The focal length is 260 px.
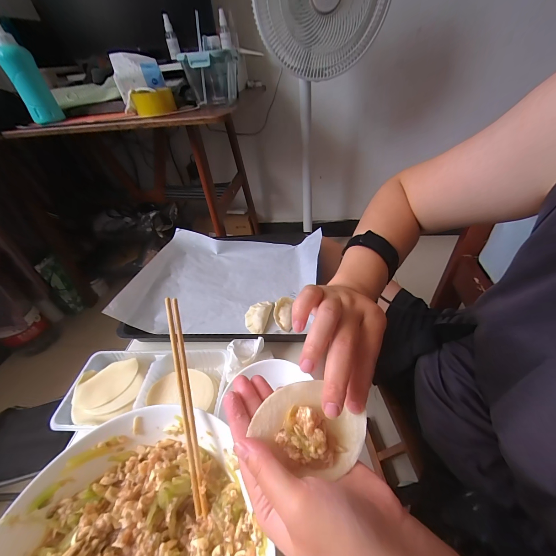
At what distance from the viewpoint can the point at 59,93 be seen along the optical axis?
80.5 centimetres

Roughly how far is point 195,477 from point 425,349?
355mm

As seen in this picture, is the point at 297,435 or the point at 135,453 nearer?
the point at 297,435

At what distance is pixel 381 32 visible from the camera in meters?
0.704

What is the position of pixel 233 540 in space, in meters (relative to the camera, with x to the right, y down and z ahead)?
(-0.035, 0.211, 0.210)

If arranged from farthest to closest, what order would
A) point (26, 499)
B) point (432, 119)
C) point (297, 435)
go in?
1. point (432, 119)
2. point (26, 499)
3. point (297, 435)

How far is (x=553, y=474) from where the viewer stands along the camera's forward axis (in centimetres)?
21.0

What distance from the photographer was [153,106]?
0.694 meters

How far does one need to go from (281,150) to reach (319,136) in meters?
0.321

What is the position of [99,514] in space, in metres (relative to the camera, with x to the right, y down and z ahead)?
(-0.156, 0.207, 0.229)

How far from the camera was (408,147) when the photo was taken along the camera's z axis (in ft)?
4.564

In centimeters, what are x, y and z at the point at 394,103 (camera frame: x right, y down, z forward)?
(48.6, -72.7, 108.9)

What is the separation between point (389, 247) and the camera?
314 millimetres

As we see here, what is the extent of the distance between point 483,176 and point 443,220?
68mm

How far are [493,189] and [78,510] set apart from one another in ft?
1.549

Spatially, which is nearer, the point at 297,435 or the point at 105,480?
the point at 297,435

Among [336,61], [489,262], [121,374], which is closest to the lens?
[121,374]

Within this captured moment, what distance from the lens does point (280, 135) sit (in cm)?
124.0

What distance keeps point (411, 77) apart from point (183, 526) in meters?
1.385

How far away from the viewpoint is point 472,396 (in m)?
0.326

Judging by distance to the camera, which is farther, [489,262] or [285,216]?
[285,216]

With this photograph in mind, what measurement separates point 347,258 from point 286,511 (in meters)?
0.239

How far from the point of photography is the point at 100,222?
1.260 meters
